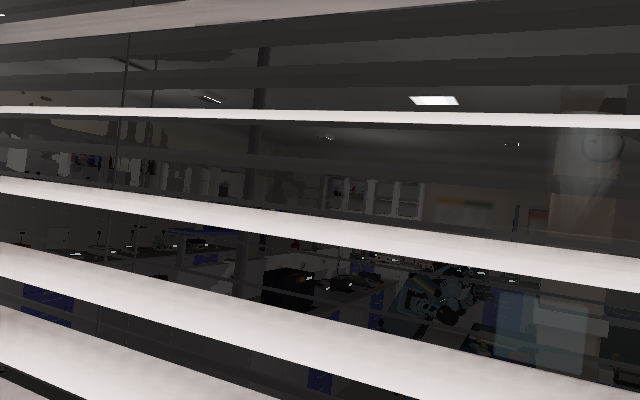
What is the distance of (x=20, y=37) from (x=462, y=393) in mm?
201

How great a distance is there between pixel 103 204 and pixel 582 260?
12.0 centimetres

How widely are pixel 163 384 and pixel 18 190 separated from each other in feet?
0.264

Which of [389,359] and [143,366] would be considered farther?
[143,366]

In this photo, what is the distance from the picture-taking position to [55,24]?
0.154m

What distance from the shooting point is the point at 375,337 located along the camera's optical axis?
0.108 metres

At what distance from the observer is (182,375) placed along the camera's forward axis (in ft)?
0.438

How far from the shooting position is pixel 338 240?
9.5cm

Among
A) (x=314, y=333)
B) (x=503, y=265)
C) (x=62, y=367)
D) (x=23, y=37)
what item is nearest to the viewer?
(x=503, y=265)

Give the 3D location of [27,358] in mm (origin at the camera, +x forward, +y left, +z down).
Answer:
(140, 93, 50)

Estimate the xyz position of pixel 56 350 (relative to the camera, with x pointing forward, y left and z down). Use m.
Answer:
(0.144, 0.086, 0.049)

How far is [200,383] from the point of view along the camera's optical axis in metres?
0.129

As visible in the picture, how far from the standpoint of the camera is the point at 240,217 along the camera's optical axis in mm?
112

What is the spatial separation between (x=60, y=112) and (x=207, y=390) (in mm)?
95

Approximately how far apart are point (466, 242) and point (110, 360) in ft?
0.378

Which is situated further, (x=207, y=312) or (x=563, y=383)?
(x=207, y=312)

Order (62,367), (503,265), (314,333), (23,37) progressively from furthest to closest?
1. (23,37)
2. (62,367)
3. (314,333)
4. (503,265)

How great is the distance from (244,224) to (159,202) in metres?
0.036

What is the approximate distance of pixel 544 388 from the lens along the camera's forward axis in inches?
3.41

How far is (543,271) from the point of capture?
0.078 metres

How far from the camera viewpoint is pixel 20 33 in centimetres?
17.1

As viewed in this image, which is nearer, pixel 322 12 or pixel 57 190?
pixel 322 12

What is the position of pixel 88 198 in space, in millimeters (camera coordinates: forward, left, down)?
(134, 70, 0)
